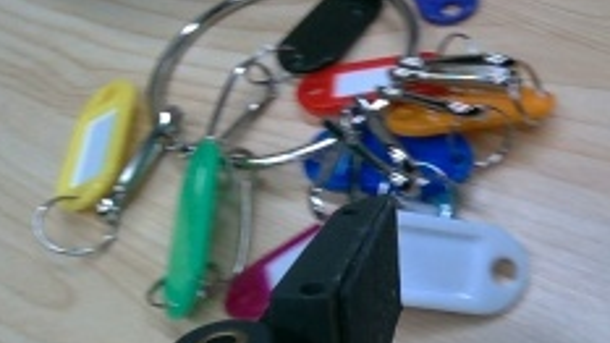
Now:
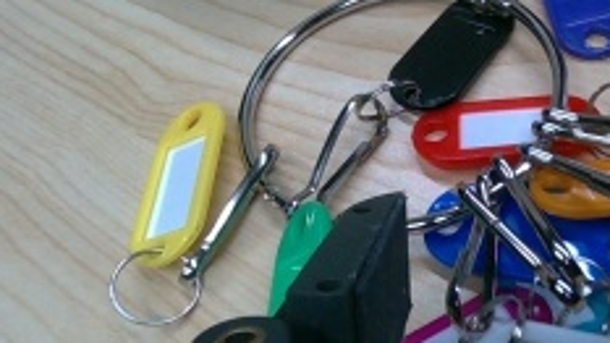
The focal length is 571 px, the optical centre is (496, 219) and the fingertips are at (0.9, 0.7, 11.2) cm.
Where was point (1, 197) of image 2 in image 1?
out of view
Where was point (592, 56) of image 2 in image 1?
[447, 21]
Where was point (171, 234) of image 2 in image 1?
[88, 183]
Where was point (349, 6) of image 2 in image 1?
out of view
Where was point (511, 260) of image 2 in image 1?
[370, 174]
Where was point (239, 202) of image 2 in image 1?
[148, 157]
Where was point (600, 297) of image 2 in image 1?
[443, 196]
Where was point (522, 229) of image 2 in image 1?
[377, 148]
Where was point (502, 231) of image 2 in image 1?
[361, 151]
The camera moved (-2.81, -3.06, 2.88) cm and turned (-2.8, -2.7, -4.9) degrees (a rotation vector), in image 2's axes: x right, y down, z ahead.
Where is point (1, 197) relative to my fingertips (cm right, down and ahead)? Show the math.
In image 1: out of view, so can't triangulate
Estimated depth ≈ 14.8 cm
Right of the camera ≈ -13.0 cm
Down from the camera ≈ -0.6 cm
Offset = (right, down, depth) - fingertips = (-13.0, -0.6, 14.8) - (0.9, 0.7, 11.2) = (-13.9, -1.3, 3.6) cm
Would closing now pinch that exact spot? no
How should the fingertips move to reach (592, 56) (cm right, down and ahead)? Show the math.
In image 1: (447, 21)
Lens distortion: small
With the camera's turn undone = (447, 21) rotated by (2.8, 2.7, 4.9) degrees = (492, -13)
Disparity in x = 492 - 592 = -100 px
Pixels from centre = 492 - 496 = -4 px
Depth = (focal length · move right - pixels from centre · move ahead) / disparity = (571 · (-2.81) - (-4) · 2.88) / (-100) = (-1604.51 - (-11.52)) / (-100) = -1592.99 / (-100) = 15.9 cm
Right of the camera = (x - centre x) · depth / focal length = (592 - 496) · 15.9 / 571 = 2.7 cm
Down from the camera = (y - centre y) · depth / focal length = (56 - 219) · 15.9 / 571 = -4.5 cm
Offset = (right, down, depth) - fingertips = (2.7, -4.5, 15.9) - (0.9, 0.7, 11.2) = (1.8, -5.2, 4.7) cm
Would closing now pinch that exact spot? no
